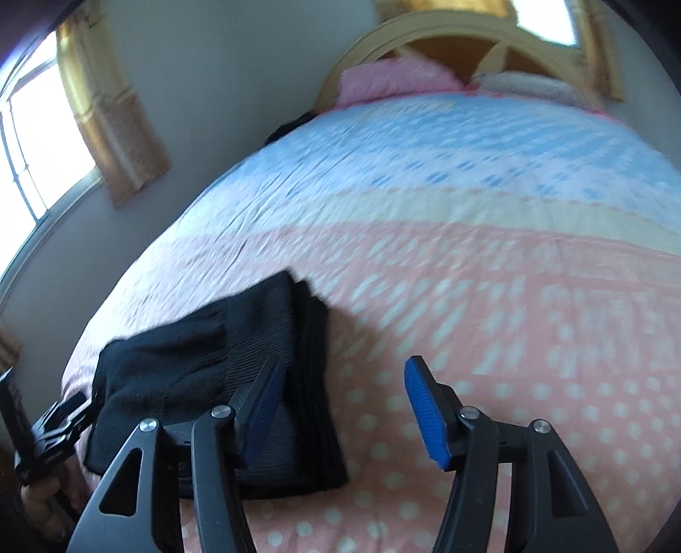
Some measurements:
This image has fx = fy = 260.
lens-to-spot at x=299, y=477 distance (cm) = 11
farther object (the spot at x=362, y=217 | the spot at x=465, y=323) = spot at x=362, y=217
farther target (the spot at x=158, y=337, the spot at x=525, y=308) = spot at x=158, y=337
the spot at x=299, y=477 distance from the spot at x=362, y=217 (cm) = 25
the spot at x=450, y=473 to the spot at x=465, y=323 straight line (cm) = 10
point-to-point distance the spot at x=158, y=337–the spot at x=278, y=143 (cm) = 85
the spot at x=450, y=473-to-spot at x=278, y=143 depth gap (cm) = 70
